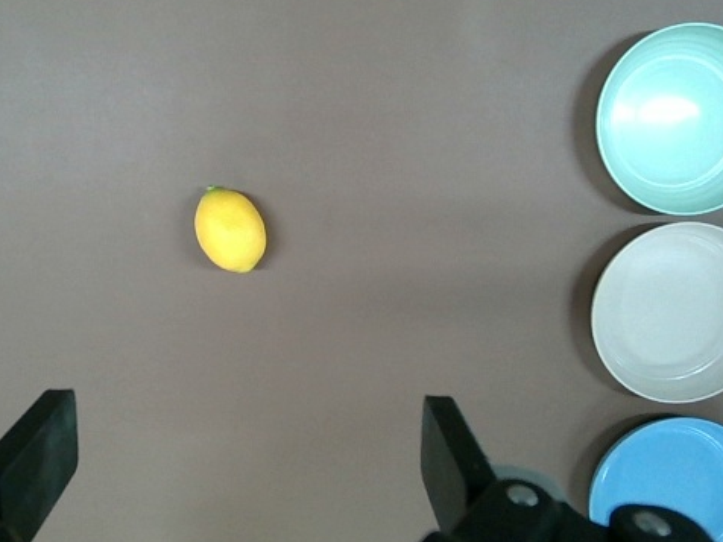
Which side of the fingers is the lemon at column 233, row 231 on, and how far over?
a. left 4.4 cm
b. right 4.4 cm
a. left 4.4 cm
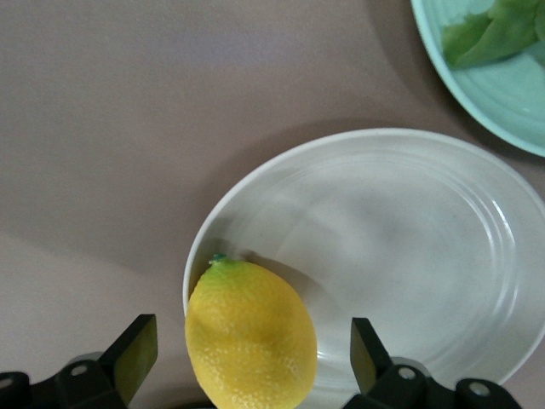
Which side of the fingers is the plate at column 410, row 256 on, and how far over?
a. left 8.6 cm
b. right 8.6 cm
b. right 8.6 cm
